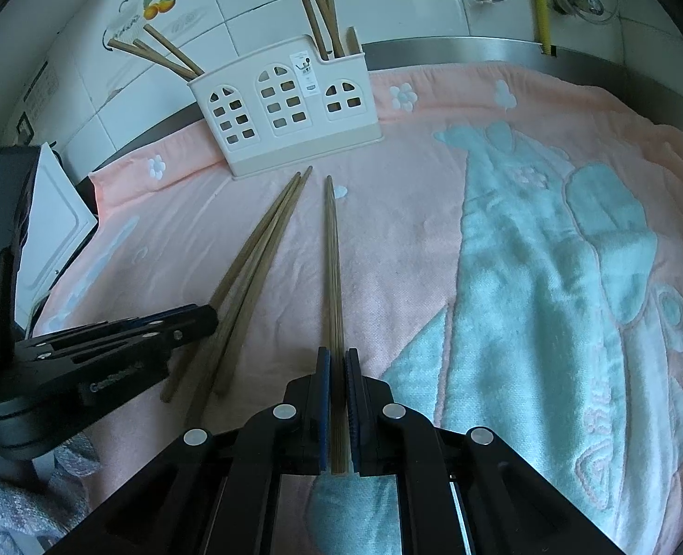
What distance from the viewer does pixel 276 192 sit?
0.272 m

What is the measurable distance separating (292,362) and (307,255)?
0.257 feet

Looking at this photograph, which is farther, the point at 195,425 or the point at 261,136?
the point at 261,136

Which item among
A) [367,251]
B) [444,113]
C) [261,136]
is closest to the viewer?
[367,251]

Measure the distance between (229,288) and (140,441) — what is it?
120 mm

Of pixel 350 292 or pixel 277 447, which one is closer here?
pixel 277 447

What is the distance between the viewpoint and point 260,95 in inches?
9.98

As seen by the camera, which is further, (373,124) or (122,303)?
(373,124)

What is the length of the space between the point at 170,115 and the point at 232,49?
16.3 cm

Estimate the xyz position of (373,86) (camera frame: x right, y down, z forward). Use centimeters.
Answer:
(4.3, -25.3, 31.7)

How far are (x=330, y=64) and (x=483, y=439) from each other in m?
0.320

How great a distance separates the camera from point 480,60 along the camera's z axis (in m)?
0.271

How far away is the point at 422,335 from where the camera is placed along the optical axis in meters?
0.131

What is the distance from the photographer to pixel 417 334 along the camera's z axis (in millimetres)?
132

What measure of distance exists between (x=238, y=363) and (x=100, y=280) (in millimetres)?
285

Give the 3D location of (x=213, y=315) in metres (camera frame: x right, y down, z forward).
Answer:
(-0.073, 0.022, 0.151)

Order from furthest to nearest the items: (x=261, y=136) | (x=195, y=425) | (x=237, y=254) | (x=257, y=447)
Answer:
(x=261, y=136)
(x=237, y=254)
(x=195, y=425)
(x=257, y=447)

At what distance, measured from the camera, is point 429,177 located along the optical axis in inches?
8.86

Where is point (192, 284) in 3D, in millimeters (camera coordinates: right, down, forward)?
(-117, 5, 203)

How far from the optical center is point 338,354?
13.1 cm

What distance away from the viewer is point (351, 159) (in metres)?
0.284

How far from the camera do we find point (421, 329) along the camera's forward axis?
5.25 inches

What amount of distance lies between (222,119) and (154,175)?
0.823 ft
